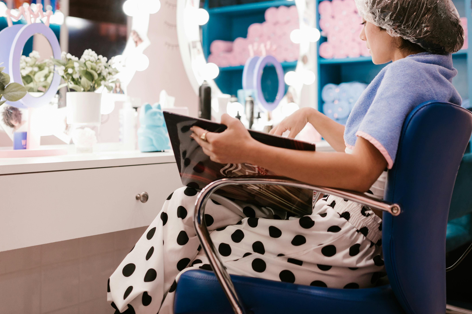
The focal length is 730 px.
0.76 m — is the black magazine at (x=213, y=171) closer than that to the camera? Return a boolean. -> false
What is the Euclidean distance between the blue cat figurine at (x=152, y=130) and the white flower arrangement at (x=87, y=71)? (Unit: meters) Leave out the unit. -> 0.3
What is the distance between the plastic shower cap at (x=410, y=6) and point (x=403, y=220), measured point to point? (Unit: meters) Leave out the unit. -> 0.5
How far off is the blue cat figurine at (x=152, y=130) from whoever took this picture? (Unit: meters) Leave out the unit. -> 2.4
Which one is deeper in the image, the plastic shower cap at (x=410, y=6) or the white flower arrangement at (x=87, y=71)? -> white flower arrangement
